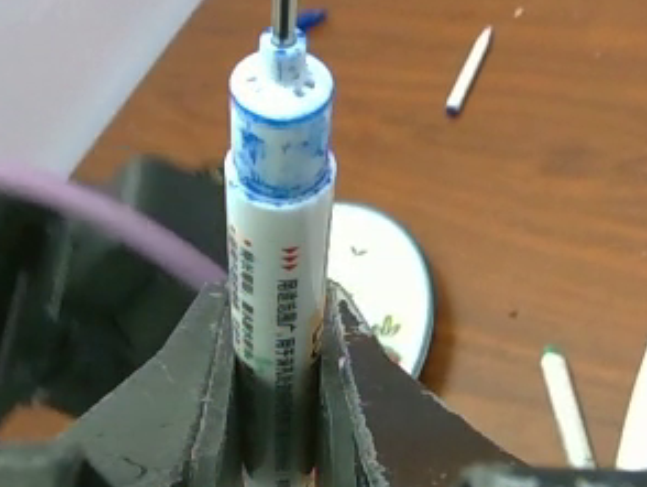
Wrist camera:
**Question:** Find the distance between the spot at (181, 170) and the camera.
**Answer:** It's 10.7 inches away.

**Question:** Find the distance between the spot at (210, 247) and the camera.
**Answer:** It's 10.4 inches away.

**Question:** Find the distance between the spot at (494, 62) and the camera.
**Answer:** It's 25.7 inches away.

